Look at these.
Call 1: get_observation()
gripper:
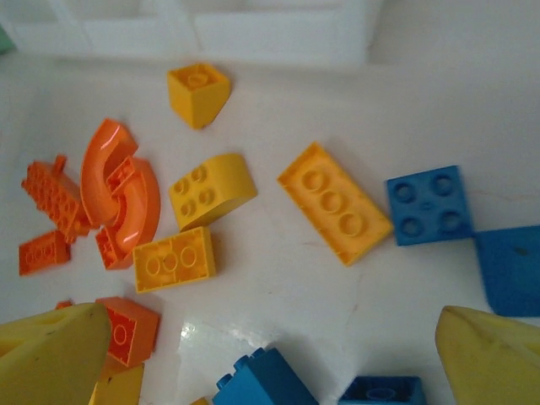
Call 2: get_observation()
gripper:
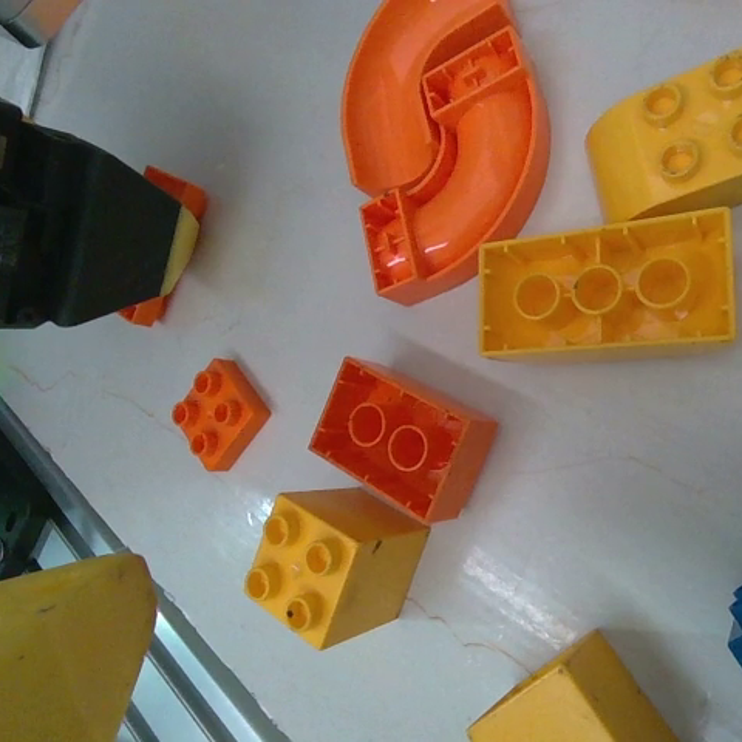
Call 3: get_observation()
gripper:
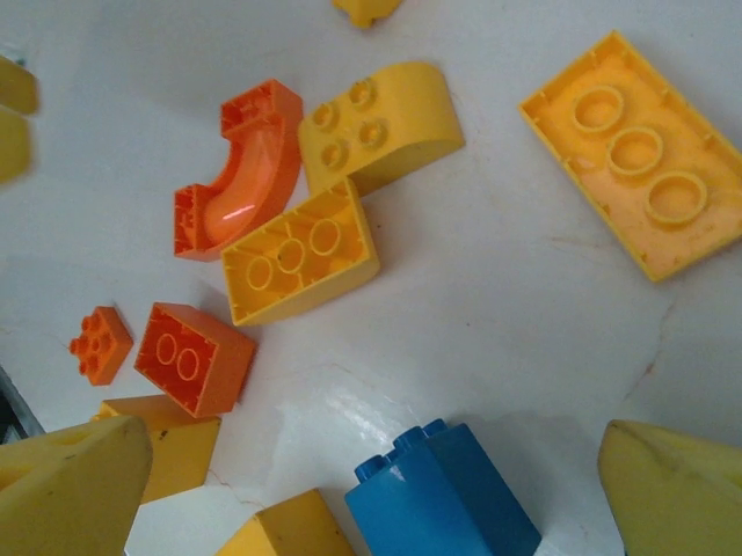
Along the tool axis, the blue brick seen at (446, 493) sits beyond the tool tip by 0.009m.
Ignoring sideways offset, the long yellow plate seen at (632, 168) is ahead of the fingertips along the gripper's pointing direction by 0.053m.
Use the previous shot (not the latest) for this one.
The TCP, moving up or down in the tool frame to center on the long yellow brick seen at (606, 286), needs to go 0.022m up.
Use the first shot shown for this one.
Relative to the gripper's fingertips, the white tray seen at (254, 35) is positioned 0.010m left, 0.073m up and 0.135m forward.
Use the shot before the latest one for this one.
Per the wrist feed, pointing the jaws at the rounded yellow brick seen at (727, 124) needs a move up.
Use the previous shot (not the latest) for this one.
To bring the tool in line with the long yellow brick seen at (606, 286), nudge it right.
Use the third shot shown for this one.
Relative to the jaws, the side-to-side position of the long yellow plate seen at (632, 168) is 0.069m right.
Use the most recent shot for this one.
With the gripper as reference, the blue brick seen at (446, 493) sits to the right.
